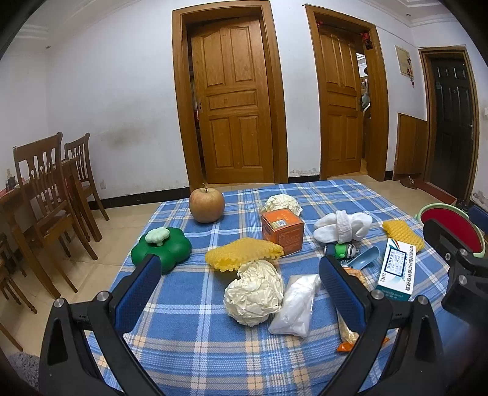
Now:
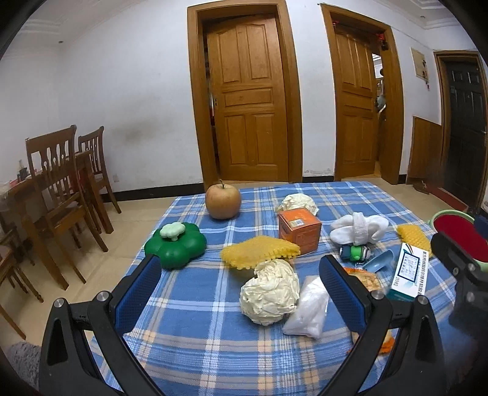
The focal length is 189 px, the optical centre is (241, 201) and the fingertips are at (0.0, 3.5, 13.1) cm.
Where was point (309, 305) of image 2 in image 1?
[293, 305]
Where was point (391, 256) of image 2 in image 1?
[376, 252]
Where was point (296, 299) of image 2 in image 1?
[281, 299]
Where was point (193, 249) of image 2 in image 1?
[178, 253]
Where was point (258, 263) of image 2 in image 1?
[241, 264]
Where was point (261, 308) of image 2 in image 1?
[245, 309]
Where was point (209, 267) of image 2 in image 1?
[194, 271]
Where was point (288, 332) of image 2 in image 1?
[274, 332]
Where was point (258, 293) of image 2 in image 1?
[240, 294]
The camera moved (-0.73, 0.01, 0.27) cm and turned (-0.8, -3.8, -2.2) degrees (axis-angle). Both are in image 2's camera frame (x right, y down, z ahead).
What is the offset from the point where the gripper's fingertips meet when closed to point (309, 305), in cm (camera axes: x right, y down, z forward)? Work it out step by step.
Match in image 1: (293, 305)
Lens distortion: too large to triangulate
Estimated depth ≈ 14.3 cm
Right of the camera ≈ 6.1 cm
Down from the camera ≈ 9.4 cm
From the fingertips = (right, down, depth) - fingertips = (6.1, 9.4, 14.3) - (0.0, 3.5, 13.1) = (6.1, 5.9, 1.2) cm
If I closed now, would that point be between the fingertips? no
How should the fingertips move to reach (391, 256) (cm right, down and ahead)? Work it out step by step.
Match in image 1: (376, 252)
Lens distortion: too large to triangulate
Estimated depth ≈ 18.3 cm
Right of the camera ≈ 19.8 cm
Down from the camera ≈ 7.4 cm
From the fingertips = (right, down, depth) - fingertips = (19.8, 7.4, 18.3) - (0.0, 3.5, 13.1) = (19.8, 3.9, 5.2) cm
If I closed now, would that point be between the fingertips? no
